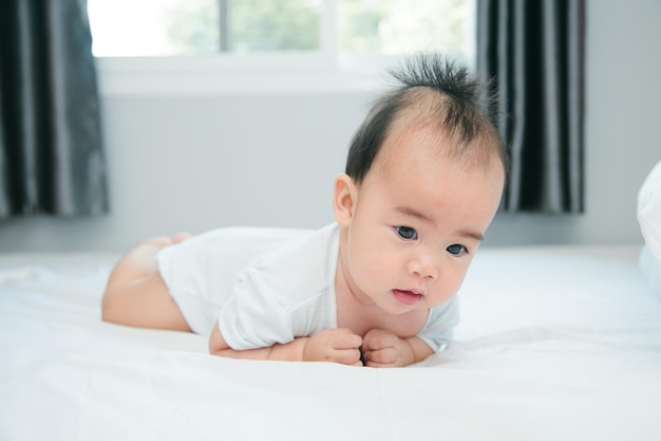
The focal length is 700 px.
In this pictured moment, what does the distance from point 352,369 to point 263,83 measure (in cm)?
183

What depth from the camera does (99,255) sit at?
2250 mm

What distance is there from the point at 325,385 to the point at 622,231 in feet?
6.75

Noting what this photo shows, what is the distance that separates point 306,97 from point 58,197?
0.96 meters

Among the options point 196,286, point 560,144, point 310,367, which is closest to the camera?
point 310,367

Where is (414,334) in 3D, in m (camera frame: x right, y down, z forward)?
(0.14, 0.20, 1.20)

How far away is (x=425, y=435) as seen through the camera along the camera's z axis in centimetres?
75

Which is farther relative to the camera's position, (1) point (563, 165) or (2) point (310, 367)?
(1) point (563, 165)

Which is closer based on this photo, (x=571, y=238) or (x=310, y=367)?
(x=310, y=367)

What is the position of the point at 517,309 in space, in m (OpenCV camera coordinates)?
(0.39, 0.19, 1.46)

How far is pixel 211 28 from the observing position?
9.68 feet

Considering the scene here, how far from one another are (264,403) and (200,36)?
2.40 m

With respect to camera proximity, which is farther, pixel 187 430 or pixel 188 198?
pixel 188 198

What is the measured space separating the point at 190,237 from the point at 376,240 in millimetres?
752

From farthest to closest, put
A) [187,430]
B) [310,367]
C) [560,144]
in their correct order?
[560,144] > [310,367] > [187,430]

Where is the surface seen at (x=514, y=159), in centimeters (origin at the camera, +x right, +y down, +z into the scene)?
(64, -21, 244)

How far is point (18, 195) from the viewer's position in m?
2.48

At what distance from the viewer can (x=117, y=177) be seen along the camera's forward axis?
2.61 m

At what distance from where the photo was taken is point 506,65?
2438mm

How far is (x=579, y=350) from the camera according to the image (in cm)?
111

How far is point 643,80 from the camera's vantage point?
2.58 metres

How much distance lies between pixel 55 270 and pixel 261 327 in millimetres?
1074

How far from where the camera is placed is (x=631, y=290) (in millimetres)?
1569
